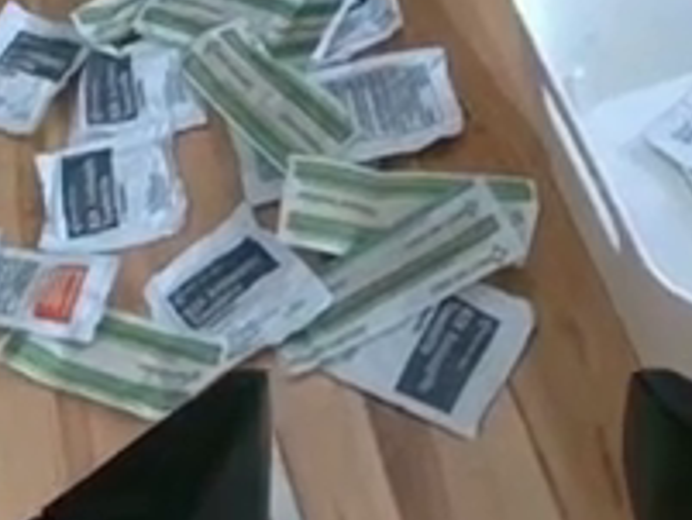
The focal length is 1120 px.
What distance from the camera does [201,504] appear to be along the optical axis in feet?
0.252

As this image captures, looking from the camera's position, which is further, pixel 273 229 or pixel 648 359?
pixel 273 229

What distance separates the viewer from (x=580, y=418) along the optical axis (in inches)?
13.26

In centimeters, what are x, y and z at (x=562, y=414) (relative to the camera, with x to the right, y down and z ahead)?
(6.6, 4.6, 33.8)

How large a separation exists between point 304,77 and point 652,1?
131 millimetres

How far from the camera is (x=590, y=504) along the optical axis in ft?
1.059

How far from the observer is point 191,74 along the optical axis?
43.4 cm

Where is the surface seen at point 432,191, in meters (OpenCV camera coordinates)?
(0.030, -0.024, 0.383)

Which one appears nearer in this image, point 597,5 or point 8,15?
point 597,5

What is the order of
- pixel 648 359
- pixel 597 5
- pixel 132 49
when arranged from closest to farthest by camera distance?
1. pixel 648 359
2. pixel 597 5
3. pixel 132 49

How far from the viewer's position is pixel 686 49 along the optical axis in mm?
379

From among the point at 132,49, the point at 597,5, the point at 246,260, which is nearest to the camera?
the point at 597,5

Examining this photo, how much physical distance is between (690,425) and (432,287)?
0.894 ft

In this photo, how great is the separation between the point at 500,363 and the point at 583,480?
0.044m

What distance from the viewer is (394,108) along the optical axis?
0.406 metres

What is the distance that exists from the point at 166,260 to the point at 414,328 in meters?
0.095

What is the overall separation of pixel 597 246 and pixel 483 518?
3.44 inches

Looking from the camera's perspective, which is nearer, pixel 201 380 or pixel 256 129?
pixel 201 380

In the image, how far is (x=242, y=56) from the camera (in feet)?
1.416

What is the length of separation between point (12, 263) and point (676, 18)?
0.809 ft

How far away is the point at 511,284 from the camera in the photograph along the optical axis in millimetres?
364

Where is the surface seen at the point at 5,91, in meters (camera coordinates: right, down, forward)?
(-0.137, -0.068, 0.448)

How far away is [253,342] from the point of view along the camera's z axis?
36.6cm
